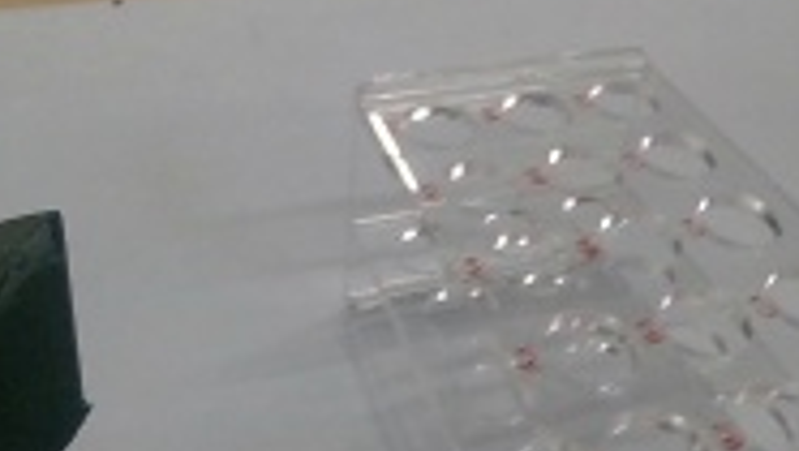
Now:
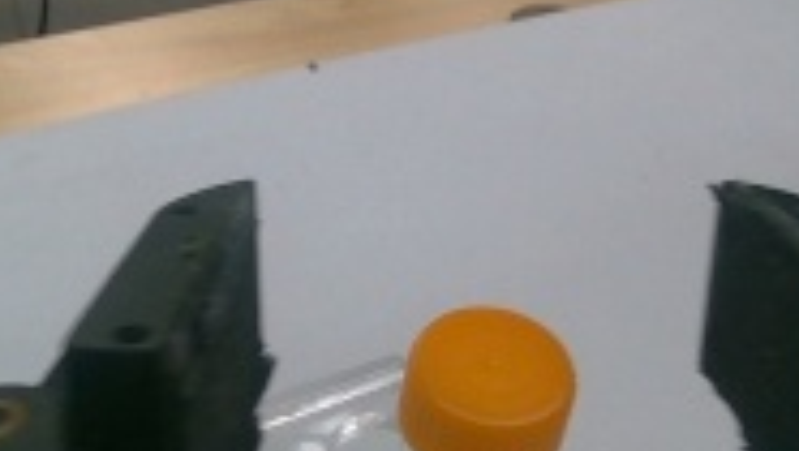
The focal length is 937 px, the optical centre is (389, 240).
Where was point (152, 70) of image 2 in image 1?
out of view
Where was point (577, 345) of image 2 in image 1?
[755, 157]
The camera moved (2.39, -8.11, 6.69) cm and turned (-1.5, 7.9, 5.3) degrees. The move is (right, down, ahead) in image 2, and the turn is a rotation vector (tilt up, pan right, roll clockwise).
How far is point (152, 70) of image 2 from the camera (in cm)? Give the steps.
Match in image 1: out of view, so can't triangulate
Depth by eye ≈ 41.9 cm
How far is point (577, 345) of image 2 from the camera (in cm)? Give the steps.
Match in image 1: (755, 157)
Lens distortion: small
Corrected for the turn = (755, 157) rotated by (1.5, -7.9, -5.3) degrees = (604, 110)
Parallax in y = 110 − 345 = -235 px
Pixels from centre = 110 − 240 = -130 px
Depth = (focal length × move down − pixels from centre × move ahead) ÷ parallax = (937 × (-8.11) − (-130) × 6.69) ÷ (-235) = (-7599.07 − (-869.7)) ÷ (-235) = -6729.37 ÷ (-235) = 28.6 cm
